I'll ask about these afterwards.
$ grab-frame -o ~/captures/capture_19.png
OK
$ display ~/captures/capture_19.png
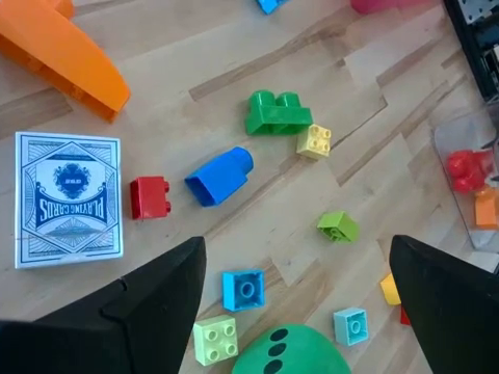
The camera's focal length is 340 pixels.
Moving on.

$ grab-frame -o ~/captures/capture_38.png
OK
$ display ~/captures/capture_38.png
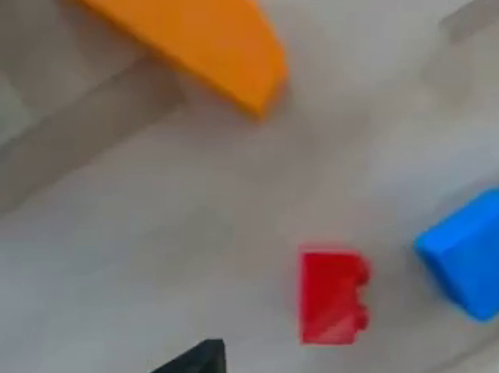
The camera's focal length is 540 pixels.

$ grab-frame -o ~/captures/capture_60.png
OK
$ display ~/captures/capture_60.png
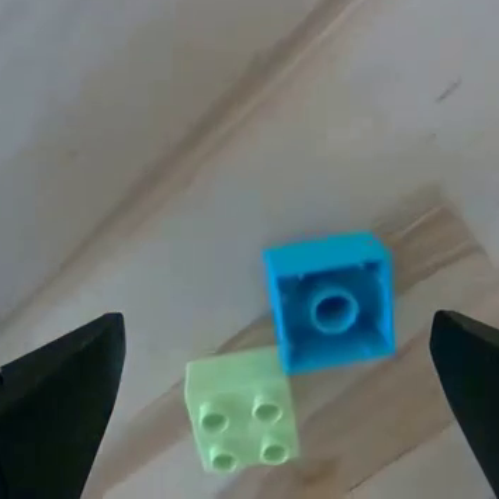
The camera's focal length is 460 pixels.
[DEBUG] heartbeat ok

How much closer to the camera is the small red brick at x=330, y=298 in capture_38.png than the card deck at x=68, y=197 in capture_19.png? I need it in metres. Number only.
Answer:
0.047
